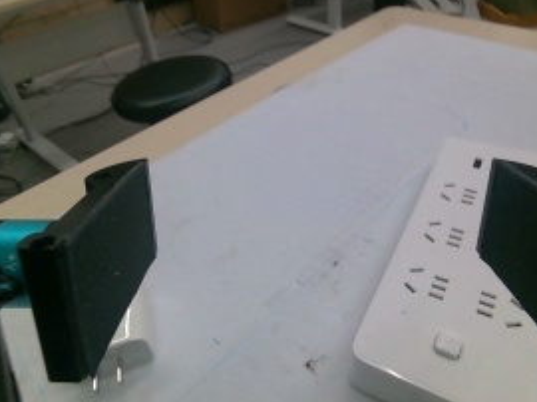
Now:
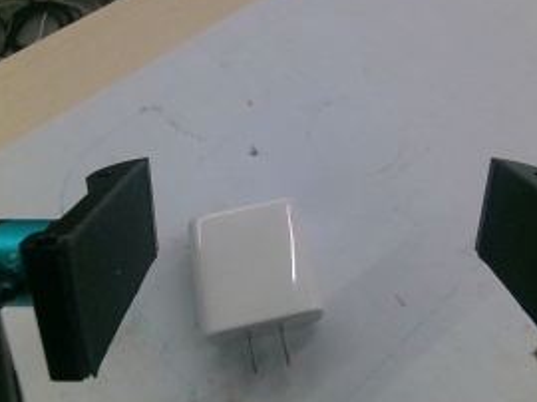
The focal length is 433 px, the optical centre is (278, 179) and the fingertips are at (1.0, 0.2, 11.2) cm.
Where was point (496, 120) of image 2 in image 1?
[301, 219]
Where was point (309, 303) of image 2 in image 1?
[134, 335]
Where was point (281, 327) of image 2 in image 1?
[120, 361]
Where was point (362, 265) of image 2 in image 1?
[193, 321]
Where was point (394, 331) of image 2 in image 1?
[209, 362]
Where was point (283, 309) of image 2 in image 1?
[115, 340]
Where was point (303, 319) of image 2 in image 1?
[136, 354]
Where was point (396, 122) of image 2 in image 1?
[232, 228]
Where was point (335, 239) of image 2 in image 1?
[177, 306]
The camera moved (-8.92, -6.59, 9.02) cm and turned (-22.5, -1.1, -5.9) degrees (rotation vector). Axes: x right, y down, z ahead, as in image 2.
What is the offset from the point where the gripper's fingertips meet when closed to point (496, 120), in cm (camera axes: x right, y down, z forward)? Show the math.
Match in image 1: (301, 219)
Lens distortion: small
With the camera's turn undone = (301, 219) rotated by (22.5, 1.1, 5.9) degrees = (315, 48)
Shift in x = 315 − 496 = -181 px
Pixels from centre = 315 − 278 = 37 px
Depth = (focal length × move right − pixels from centre × move ahead) ÷ shift = (433 × (-8.92) − 37 × 9.02) ÷ (-181) = (-3862.36 − 333.74) ÷ (-181) = -4196.1 ÷ (-181) = 23.2 cm
Right of the camera = (x − centre x) × depth ÷ focal length = (496 − 278) × 23.2 ÷ 433 = 11.7 cm
Down from the camera = (y − centre y) × depth ÷ focal length = (120 − 179) × 23.2 ÷ 433 = -3.2 cm
From the fingertips = (right, down, depth) − fingertips = (11.7, -3.2, 23.2) − (1.0, 0.2, 11.2) = (10.7, -3.4, 12.0) cm
Between the fingers? no
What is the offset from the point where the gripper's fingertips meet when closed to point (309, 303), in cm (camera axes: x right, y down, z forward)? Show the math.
Match in image 1: (134, 335)
Lens distortion: small
With the camera's turn undone = (134, 335) rotated by (22.5, 1.1, 5.9) degrees = (145, 145)
Shift in x = 145 − 309 = -164 px
Pixels from centre = 145 − 278 = -133 px
Depth = (focal length × move right − pixels from centre × move ahead) ÷ shift = (433 × (-8.92) − (-133) × 9.02) ÷ (-164) = (-3862.36 − (-1199.66)) ÷ (-164) = -2662.7 ÷ (-164) = 16.2 cm
Right of the camera = (x − centre x) × depth ÷ focal length = (309 − 278) × 16.2 ÷ 433 = 1.2 cm
Down from the camera = (y − centre y) × depth ÷ focal length = (303 − 179) × 16.2 ÷ 433 = 4.6 cm
From the fingertips = (right, down, depth) − fingertips = (1.2, 4.6, 16.2) − (1.0, 0.2, 11.2) = (0.2, 4.4, 5.0) cm
Between the fingers? no
